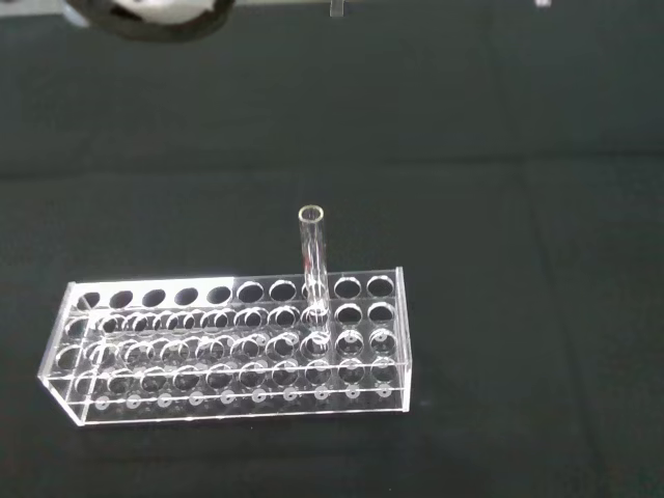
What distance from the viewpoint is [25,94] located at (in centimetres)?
76.2

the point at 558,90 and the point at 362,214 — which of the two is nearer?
the point at 362,214

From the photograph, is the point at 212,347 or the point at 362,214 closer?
the point at 212,347

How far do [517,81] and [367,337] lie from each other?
1.393ft

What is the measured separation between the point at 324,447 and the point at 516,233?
10.43 inches

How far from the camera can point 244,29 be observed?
0.835m

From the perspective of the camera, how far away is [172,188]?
2.116 feet

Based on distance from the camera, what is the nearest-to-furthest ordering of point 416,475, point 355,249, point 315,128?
1. point 416,475
2. point 355,249
3. point 315,128

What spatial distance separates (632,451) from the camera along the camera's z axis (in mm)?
446

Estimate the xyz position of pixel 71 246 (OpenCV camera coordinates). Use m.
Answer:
(-0.248, -0.004, 0.600)

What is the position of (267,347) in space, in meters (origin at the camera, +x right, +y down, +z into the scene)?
(-0.049, 0.070, 0.457)

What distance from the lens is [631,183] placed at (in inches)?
24.32

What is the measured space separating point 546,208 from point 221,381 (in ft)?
1.115

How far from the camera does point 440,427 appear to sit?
0.463 m

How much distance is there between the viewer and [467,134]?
0.676 meters

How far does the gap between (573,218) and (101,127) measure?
0.510 meters

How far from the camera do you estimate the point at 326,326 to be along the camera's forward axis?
0.455 m

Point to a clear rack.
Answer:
(232, 348)
